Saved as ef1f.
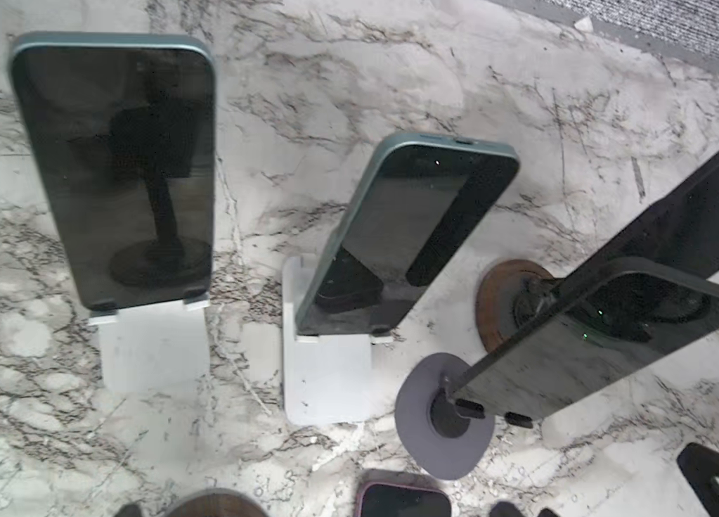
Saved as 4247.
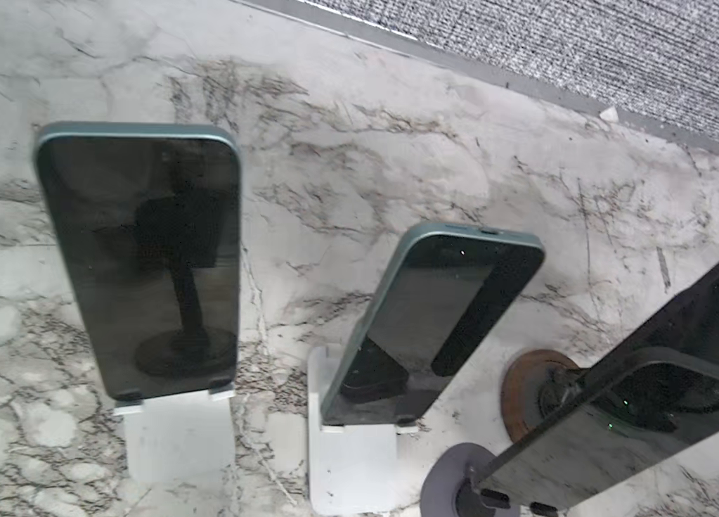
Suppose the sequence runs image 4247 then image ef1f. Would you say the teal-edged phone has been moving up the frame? yes
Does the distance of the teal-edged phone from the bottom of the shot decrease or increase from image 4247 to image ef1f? increase
